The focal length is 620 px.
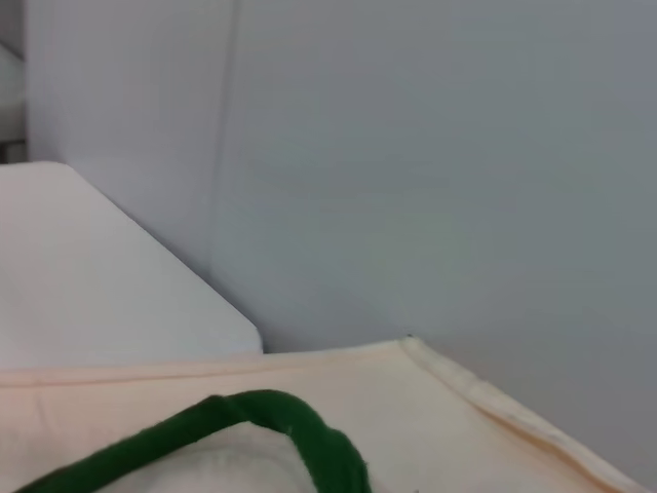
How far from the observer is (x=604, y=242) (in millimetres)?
285

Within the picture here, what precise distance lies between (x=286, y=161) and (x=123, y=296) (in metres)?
0.178

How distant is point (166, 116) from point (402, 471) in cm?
35.5

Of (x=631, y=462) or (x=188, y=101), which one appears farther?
(x=188, y=101)

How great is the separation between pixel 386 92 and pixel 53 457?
26.2 centimetres

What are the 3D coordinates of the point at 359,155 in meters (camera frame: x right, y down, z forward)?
(0.015, -0.057, 0.382)

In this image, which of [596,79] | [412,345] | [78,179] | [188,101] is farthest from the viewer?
[78,179]

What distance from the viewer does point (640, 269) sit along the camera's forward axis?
0.276 meters

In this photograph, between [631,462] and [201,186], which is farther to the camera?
[201,186]

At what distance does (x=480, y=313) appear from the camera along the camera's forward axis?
33.8 cm

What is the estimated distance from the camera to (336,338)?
0.428 metres

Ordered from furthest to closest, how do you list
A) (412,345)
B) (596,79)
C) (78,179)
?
1. (78,179)
2. (412,345)
3. (596,79)

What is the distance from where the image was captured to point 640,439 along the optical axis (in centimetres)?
28.7

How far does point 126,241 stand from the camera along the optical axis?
574 millimetres

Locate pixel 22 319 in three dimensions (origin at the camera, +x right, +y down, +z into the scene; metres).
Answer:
(-0.224, 0.052, 0.449)

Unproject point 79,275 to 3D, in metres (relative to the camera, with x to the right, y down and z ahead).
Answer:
(-0.209, 0.023, 0.512)

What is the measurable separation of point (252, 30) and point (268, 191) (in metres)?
0.112

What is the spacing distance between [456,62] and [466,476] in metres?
0.216

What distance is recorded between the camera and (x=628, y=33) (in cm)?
26.2

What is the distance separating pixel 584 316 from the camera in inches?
11.69

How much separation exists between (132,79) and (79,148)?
152 mm

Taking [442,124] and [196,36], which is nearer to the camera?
[442,124]

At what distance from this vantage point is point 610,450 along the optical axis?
29.8cm
